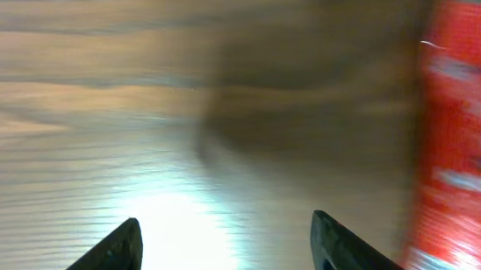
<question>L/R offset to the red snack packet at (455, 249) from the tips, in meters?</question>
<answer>right 0.116m</answer>
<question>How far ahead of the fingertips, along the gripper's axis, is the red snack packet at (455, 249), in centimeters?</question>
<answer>about 3.2cm</answer>
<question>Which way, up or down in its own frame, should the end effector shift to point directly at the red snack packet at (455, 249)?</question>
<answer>down</answer>
